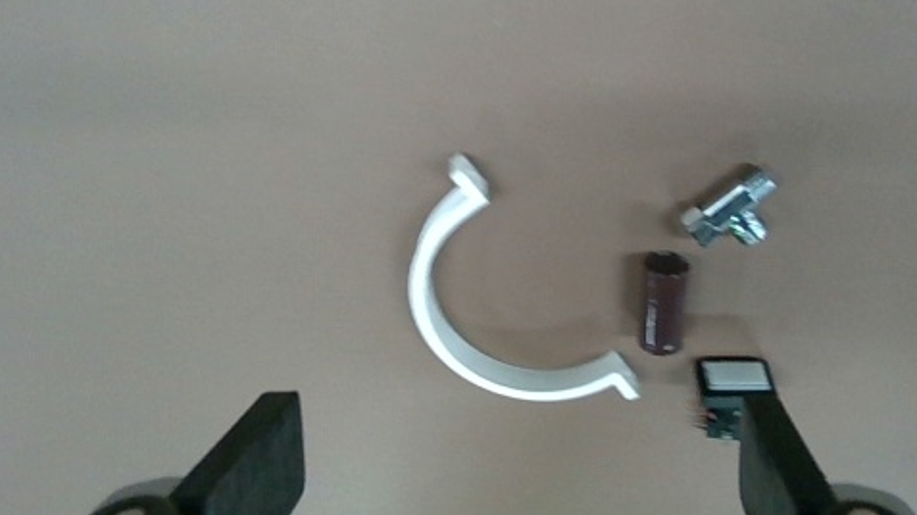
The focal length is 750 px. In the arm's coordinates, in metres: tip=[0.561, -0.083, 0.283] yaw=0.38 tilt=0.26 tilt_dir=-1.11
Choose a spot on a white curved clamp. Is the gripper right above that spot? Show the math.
White curved clamp: pixel (508, 379)
Going straight down, the gripper lands at: (538, 93)
Gap right in the picture ≈ -0.025 m
Gap up in the picture ≈ -0.195 m
Picture right, in the arm's axes = (cos(yaw), sin(yaw)) = (cos(0.38), sin(0.38)) = (0.929, 0.371)
Picture up, in the arm's axes = (-sin(yaw), cos(yaw)) = (-0.371, 0.929)
Move = gap right · picture right + gap up · picture up = -0.025 · (0.929, 0.371) + (-0.195) · (-0.371, 0.929) = (0.049, -0.190) m
Target = tip + move = (0.561, -0.083) + (0.049, -0.190) = (0.610, -0.273) m
Length of the move = √(0.049² + (-0.190)²) = 0.196 m
Lined up (within 0.02 m)? 0.196 ≥ 0.02, so no
